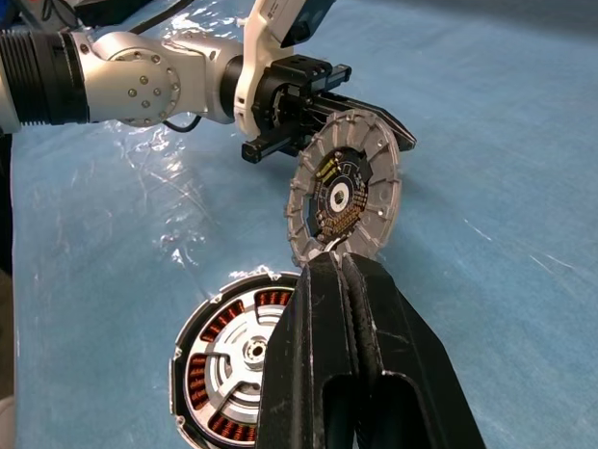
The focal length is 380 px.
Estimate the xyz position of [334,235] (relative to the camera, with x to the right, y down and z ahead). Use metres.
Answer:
(0.019, 0.006, 0.206)

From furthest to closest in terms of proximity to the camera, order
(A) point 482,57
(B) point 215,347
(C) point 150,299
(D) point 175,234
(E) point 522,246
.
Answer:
(A) point 482,57 > (D) point 175,234 > (C) point 150,299 > (E) point 522,246 > (B) point 215,347

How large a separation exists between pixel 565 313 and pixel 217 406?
173 mm

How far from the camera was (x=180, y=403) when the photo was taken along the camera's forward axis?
173mm

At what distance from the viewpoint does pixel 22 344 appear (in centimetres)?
26.6

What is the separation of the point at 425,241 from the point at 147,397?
186mm

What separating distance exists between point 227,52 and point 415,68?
0.635 ft

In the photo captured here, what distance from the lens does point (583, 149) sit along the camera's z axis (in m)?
0.25

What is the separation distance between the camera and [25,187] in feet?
1.37

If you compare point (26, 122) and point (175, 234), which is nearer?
point (26, 122)

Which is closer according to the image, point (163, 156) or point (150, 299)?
point (150, 299)

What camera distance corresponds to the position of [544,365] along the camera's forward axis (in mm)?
174

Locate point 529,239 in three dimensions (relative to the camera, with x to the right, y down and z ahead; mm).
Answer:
(132, 9, 218)

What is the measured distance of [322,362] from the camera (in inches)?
2.37

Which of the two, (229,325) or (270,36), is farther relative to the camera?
(270,36)

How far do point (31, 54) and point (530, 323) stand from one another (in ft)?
1.02

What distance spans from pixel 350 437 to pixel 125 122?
0.27 metres

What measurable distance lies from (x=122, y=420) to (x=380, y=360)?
20.2 centimetres

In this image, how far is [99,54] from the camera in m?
0.24

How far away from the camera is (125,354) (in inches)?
9.29

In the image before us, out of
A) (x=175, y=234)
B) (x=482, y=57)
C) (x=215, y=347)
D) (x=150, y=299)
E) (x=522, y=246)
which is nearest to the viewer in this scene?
(x=215, y=347)

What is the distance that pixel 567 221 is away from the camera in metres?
0.22

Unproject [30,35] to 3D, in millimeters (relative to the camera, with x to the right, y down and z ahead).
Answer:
(-160, -113, 223)
